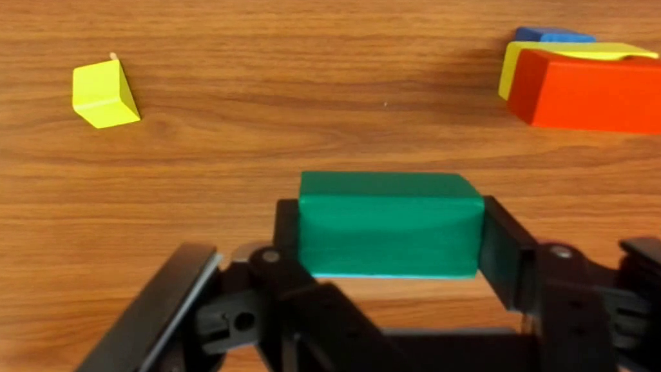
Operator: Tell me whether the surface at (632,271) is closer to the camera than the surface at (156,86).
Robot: Yep.
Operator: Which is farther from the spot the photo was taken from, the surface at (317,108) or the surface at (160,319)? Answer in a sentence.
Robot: The surface at (317,108) sits farther back.
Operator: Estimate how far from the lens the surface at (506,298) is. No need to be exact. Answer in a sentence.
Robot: The camera is 142 millimetres from the surface at (506,298).
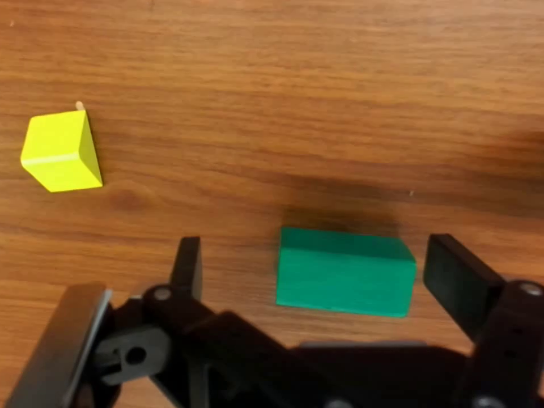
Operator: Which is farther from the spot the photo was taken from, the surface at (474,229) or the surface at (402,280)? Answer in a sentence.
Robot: The surface at (474,229) sits farther back.
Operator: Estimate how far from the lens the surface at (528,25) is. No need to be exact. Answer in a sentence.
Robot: The camera is 187 millimetres from the surface at (528,25).
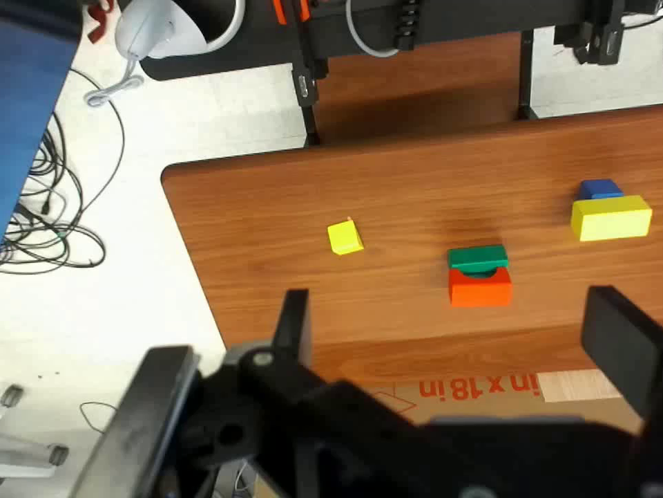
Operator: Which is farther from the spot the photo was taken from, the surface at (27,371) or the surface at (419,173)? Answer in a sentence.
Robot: The surface at (27,371) sits farther back.
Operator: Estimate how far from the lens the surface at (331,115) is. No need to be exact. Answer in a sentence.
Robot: The camera is 1162 millimetres from the surface at (331,115).
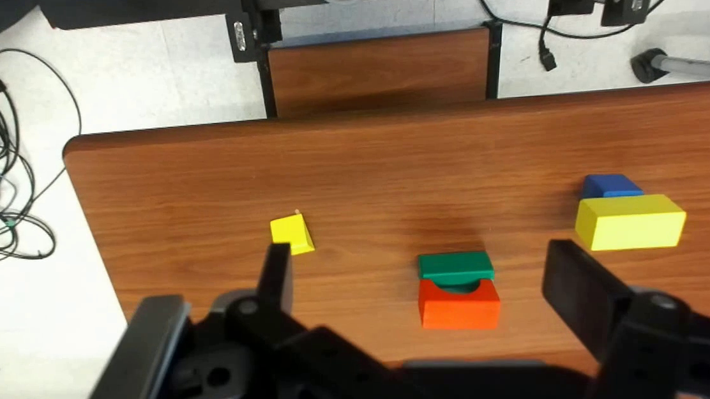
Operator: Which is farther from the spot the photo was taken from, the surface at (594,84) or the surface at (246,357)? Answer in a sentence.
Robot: The surface at (594,84) sits farther back.
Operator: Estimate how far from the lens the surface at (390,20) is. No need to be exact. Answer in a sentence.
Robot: The camera is 1045 millimetres from the surface at (390,20).
